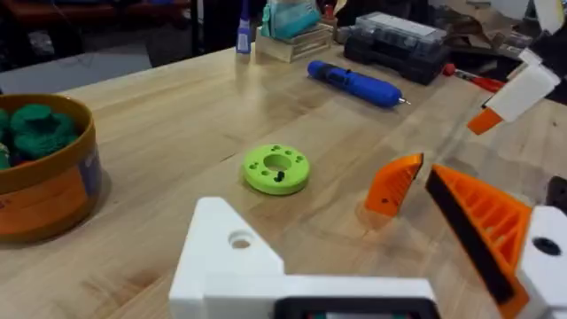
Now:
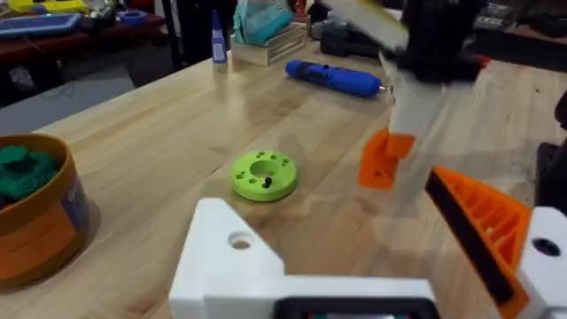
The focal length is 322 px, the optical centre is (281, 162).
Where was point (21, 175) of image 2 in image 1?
[42, 133]
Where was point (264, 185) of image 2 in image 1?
[276, 179]
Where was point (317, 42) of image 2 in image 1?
[341, 47]
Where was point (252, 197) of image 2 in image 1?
[262, 188]
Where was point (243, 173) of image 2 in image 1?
[256, 164]
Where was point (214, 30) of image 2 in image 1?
[242, 20]
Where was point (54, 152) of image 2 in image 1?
[76, 117]
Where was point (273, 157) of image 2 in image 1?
[287, 152]
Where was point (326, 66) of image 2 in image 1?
[348, 71]
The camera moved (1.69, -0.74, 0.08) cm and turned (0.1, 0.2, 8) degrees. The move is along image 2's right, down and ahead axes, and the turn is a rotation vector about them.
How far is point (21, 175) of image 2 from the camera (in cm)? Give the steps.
Same point in image 1: (42, 133)
Lens distortion: small
Without the rotation = (42, 133) rotated by (-0.1, -0.2, -8) degrees = (39, 167)
Parallax in x = 39 - 21 = 18 px
Pixels from centre = 39 - 281 = -242 px
Depth = (focal length * move right - pixels from centre * move ahead) / parallax = (322 * 1.69 - (-242) * 0.08) / 18 = (544.18 - (-19.36)) / 18 = 563.54 / 18 = 31.3 cm
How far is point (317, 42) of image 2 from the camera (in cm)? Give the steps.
Same point in image 1: (341, 47)
Lens distortion: small
Without the rotation = (341, 47) rotated by (-0.1, -0.2, -8) degrees = (323, 41)
Parallax in x = 323 - 317 = 6 px, too small to triangulate
Depth: about 91.6 cm
